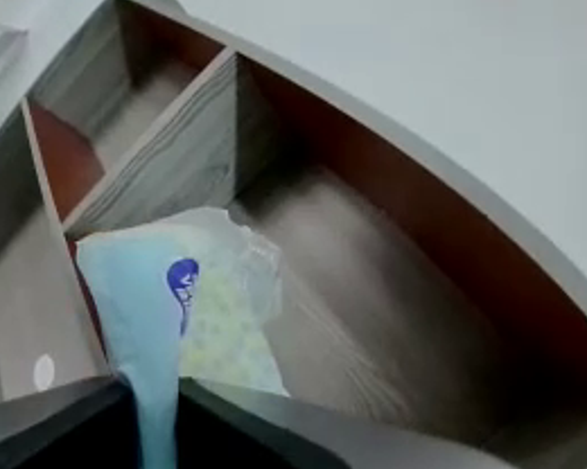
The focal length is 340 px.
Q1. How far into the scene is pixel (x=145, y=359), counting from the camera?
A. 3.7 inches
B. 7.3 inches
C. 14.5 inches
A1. A.

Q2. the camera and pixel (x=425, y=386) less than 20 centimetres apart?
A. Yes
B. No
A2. B.

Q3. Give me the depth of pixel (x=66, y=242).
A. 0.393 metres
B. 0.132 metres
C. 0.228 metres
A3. C.

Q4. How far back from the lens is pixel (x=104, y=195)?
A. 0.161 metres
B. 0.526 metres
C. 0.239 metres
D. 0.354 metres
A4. C.

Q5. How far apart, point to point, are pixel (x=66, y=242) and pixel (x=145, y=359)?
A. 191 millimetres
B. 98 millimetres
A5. A.

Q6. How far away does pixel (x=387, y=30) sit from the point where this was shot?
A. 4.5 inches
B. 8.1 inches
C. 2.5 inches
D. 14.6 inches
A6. D.

